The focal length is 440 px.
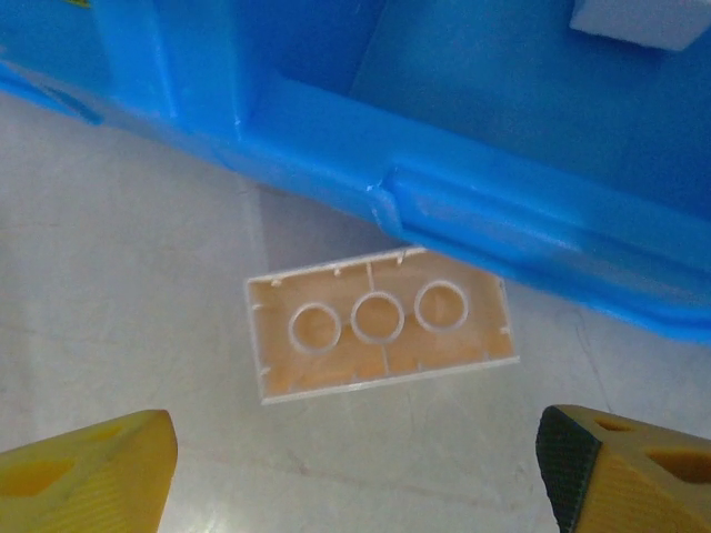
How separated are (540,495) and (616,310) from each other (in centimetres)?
6.0

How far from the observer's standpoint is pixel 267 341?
110mm

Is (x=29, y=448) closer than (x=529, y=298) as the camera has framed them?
Yes

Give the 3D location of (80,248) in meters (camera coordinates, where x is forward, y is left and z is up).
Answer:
(0.139, 0.087, 0.006)

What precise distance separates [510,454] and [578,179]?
0.276ft

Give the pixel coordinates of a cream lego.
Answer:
(383, 322)

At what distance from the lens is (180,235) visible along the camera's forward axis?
0.450ft

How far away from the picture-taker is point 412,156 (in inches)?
3.03

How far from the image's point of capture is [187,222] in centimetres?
13.7

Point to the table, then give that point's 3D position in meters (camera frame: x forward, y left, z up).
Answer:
(123, 278), at (0.137, 0.072, -0.003)

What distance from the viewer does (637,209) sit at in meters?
0.07

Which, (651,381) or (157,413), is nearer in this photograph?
(157,413)

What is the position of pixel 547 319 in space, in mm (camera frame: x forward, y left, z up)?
(127, -57, -15)

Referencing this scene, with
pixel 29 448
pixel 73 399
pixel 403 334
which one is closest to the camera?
pixel 29 448

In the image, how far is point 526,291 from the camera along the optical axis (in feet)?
0.42

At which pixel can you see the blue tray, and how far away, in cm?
(500, 212), 7.8 cm

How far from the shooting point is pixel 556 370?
0.12 meters

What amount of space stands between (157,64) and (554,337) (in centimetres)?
11.9

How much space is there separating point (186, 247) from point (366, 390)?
7.1 centimetres

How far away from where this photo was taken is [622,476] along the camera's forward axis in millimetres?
67
